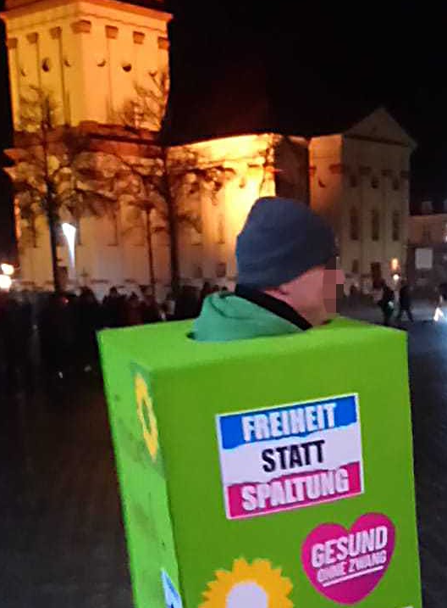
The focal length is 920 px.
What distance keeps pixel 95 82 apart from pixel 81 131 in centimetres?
495

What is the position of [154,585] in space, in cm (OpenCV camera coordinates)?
(-18, 75, 245)

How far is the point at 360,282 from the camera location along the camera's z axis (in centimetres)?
7041

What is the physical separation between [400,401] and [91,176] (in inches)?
2509

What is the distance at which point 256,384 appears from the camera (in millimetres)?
2111

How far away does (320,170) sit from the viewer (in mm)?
78105

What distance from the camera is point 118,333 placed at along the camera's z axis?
2.63 m

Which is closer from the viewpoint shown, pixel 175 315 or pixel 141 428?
pixel 141 428

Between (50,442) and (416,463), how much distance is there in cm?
501

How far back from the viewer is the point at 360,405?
2229 mm

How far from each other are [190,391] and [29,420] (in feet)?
42.0

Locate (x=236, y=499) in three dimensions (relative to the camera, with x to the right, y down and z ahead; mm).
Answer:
(30, 456, 2135)

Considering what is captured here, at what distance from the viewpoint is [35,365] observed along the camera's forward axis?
23.9 m

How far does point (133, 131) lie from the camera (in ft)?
234

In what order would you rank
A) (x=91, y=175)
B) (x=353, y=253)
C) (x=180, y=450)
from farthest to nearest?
(x=353, y=253)
(x=91, y=175)
(x=180, y=450)

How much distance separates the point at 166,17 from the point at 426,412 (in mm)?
64618

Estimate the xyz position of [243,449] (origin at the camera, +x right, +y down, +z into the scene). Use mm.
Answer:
(46, 335, 2123)

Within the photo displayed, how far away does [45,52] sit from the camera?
71.6 meters

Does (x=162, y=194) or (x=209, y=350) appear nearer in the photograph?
(x=209, y=350)

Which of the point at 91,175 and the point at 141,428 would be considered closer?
the point at 141,428

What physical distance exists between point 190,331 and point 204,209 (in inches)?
2928

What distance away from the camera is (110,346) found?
8.22 feet

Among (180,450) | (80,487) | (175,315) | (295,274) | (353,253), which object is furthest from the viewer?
(353,253)
